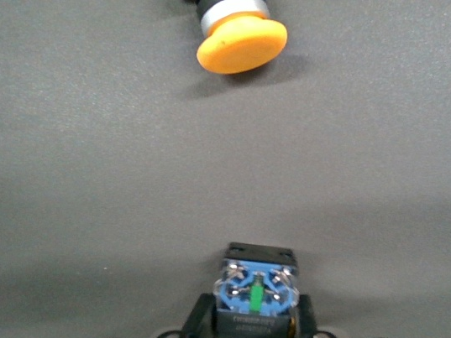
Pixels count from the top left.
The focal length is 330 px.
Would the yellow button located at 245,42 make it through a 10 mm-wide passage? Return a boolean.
false

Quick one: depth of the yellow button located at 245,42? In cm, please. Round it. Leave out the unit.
13

